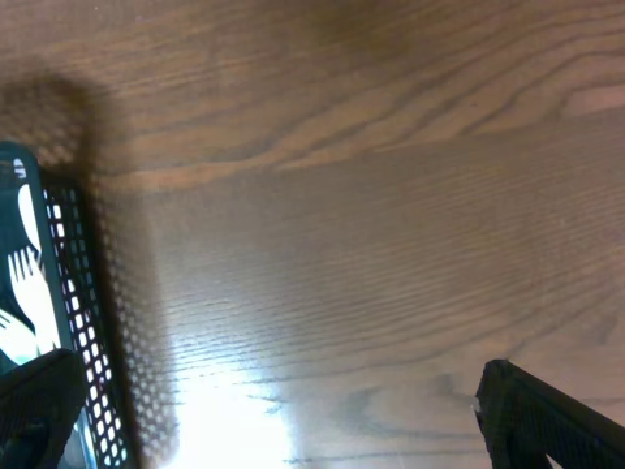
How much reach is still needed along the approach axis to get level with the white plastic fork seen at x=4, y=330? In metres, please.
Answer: 0.184
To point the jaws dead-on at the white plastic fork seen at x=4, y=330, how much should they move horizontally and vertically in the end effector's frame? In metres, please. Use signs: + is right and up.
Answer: (-0.207, -0.127)
